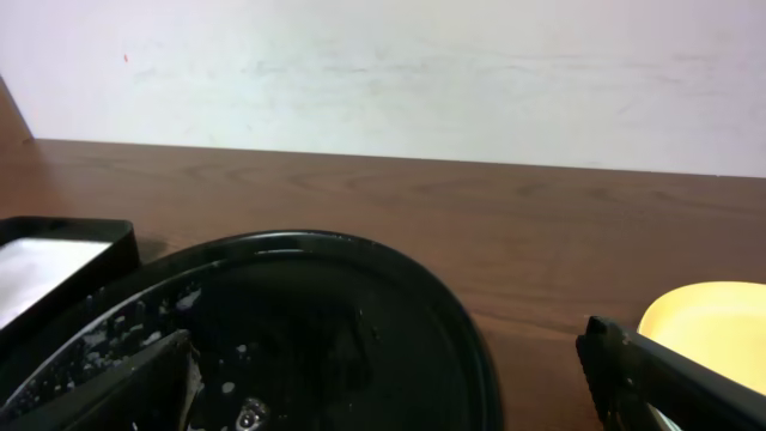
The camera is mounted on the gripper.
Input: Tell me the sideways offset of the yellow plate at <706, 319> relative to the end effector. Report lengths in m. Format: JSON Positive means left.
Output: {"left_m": -0.237}
